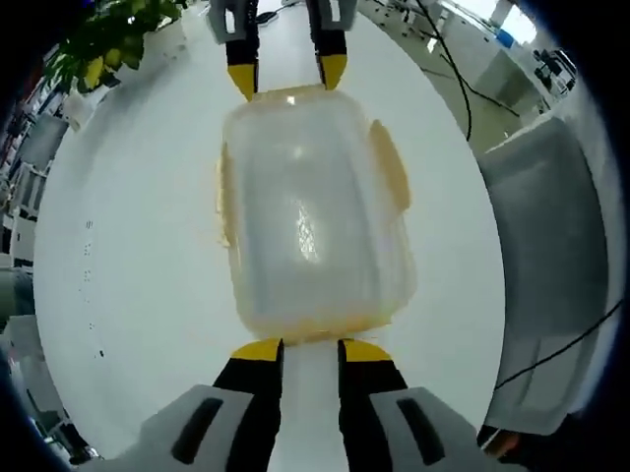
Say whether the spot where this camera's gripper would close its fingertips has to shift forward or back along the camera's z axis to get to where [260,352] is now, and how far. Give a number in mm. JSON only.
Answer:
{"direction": "back", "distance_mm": 34}

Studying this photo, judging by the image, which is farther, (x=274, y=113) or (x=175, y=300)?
(x=274, y=113)

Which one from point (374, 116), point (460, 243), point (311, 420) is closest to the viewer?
point (311, 420)

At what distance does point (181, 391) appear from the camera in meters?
0.157

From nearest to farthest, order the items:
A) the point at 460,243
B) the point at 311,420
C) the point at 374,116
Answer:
the point at 311,420
the point at 460,243
the point at 374,116

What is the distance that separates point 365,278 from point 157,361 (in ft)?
0.826

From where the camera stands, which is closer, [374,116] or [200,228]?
[200,228]

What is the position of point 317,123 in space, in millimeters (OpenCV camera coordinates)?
(6, -139, 212)

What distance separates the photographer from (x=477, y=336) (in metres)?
0.173

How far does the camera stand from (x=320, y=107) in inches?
8.55

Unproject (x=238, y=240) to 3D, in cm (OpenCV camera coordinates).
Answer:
(-6.8, -0.3, 18.5)

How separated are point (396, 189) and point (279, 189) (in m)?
0.120

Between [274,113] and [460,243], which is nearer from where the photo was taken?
[460,243]

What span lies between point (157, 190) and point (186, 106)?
0.145 metres

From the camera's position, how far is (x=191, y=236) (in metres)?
0.188

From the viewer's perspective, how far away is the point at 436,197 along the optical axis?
0.199 metres

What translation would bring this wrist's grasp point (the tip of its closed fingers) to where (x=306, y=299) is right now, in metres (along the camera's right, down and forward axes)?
(-0.002, -0.004, 0.045)

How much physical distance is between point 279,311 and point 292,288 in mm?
23

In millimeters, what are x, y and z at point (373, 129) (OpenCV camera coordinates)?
(73, -135, 212)

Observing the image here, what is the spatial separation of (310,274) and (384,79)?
0.306 meters

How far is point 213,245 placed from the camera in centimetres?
18.7

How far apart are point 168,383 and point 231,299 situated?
0.487ft

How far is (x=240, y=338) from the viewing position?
0.566 feet

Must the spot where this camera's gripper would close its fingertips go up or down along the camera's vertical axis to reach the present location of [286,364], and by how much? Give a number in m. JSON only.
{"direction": "down", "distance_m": 0.060}

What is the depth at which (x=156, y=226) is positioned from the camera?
0.623 ft

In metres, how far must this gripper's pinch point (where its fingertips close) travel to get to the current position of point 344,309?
0.060

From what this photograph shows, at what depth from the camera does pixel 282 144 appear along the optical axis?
0.208 m
